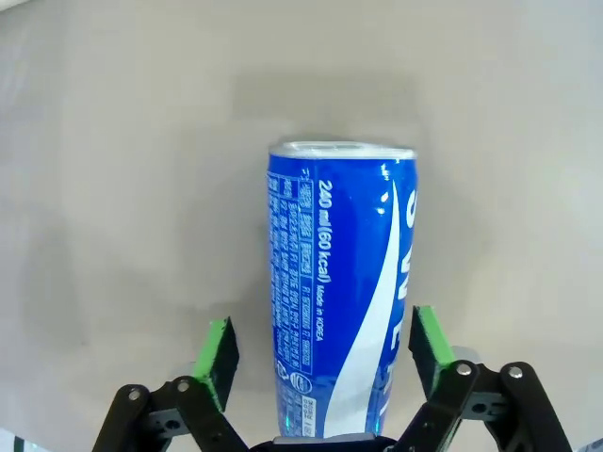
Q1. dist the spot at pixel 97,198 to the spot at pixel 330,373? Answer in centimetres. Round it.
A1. 13 cm

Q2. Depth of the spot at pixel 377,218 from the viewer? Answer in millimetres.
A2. 97 mm

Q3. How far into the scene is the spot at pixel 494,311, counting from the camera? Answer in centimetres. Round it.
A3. 17 cm

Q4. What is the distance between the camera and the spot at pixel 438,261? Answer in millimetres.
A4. 156 mm

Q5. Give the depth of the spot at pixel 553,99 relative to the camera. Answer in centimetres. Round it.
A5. 13 cm

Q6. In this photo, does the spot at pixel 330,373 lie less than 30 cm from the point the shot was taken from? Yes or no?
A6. yes

